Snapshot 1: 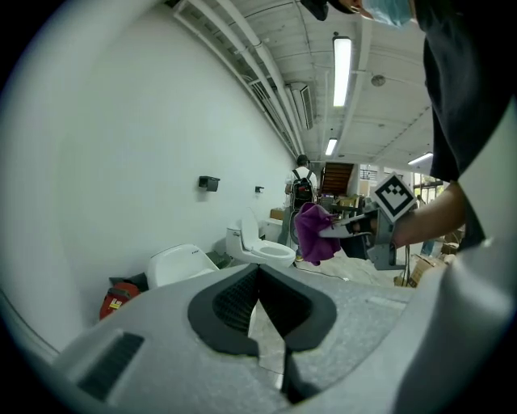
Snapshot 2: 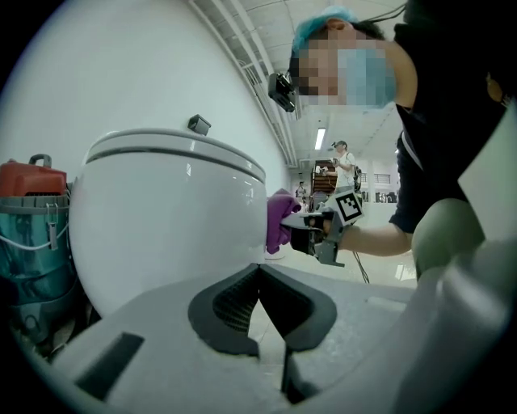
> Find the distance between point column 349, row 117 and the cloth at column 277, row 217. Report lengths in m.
around 4.042 m
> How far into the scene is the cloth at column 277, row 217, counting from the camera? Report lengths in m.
around 0.245 m
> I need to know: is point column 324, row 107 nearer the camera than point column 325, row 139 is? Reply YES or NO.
YES
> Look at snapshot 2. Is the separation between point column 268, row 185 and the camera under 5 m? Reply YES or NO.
YES
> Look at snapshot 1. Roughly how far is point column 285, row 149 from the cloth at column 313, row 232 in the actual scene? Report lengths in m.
around 3.771 m
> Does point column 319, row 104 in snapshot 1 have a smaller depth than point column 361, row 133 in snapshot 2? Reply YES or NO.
YES
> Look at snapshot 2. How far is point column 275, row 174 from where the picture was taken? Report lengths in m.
around 3.467 m
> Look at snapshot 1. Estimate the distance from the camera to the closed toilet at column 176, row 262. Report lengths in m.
around 0.600 m
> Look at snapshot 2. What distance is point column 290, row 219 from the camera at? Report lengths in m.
around 0.242 m
